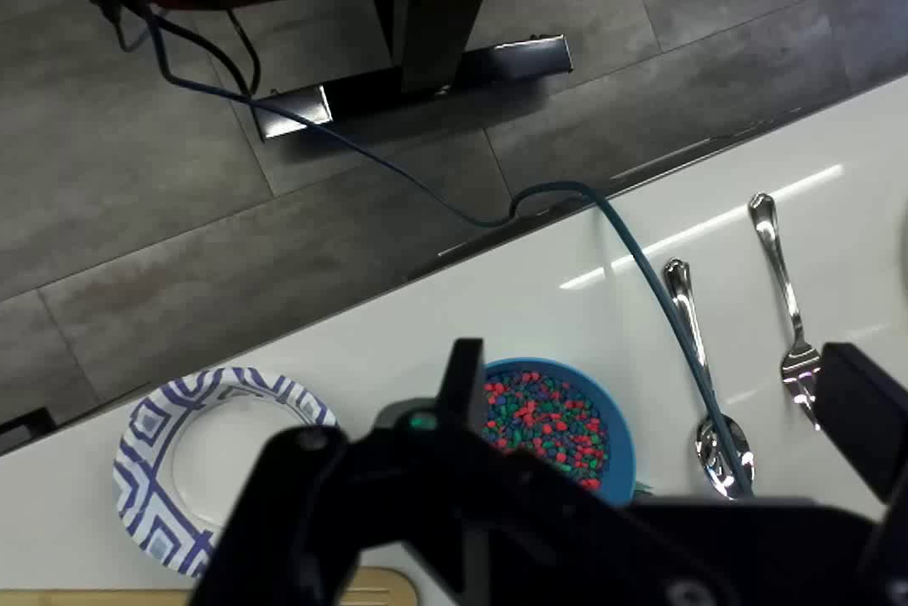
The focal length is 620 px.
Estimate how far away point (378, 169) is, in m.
1.29
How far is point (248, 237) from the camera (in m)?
1.24
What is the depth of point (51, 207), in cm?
115.8
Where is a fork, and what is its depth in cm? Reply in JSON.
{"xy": [785, 294], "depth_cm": 55.3}
